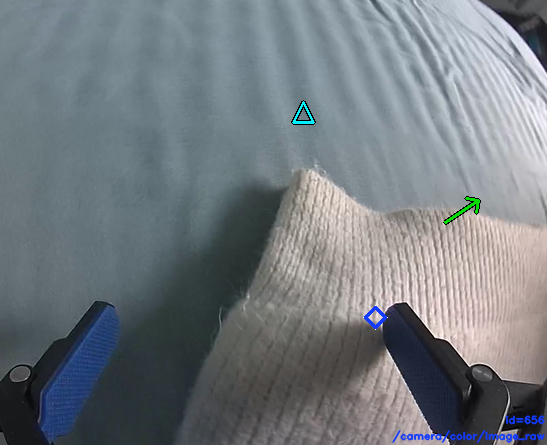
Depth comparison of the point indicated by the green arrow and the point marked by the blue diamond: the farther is the point indicated by the green arrow.
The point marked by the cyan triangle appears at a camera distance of 18.0 cm.
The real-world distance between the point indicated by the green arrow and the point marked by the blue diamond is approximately 16.0 cm.
